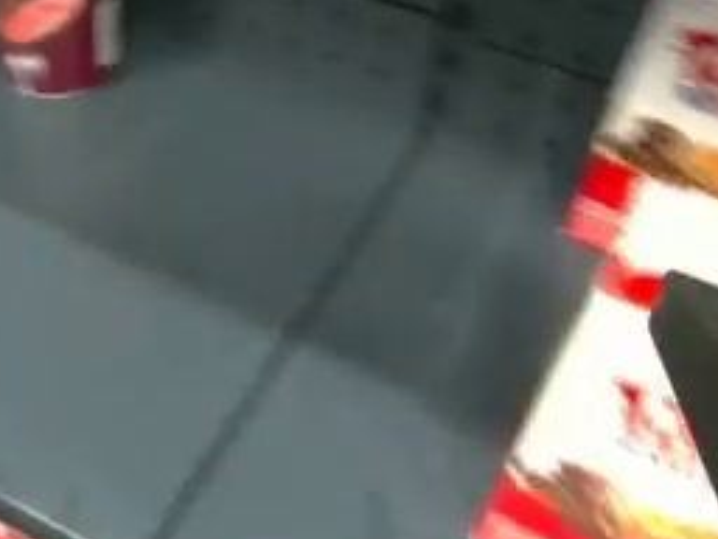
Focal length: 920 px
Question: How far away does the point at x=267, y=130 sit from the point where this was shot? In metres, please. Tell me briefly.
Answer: The point at x=267, y=130 appears at a camera distance of 0.463 m.

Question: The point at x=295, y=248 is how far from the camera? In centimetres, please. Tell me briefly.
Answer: Along the camera's viewing axis, the point at x=295, y=248 is 41.5 cm out.

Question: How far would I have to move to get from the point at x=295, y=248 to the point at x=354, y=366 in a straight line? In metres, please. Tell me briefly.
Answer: As the crow flies, the point at x=295, y=248 to the point at x=354, y=366 is 0.068 m.

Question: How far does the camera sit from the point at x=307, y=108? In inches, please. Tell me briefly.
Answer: The depth of the point at x=307, y=108 is 18.8 in.

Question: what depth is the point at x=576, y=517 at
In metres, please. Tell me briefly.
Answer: Relative to the camera, the point at x=576, y=517 sits at a depth of 0.292 m.

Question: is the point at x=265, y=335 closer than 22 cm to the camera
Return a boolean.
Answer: false

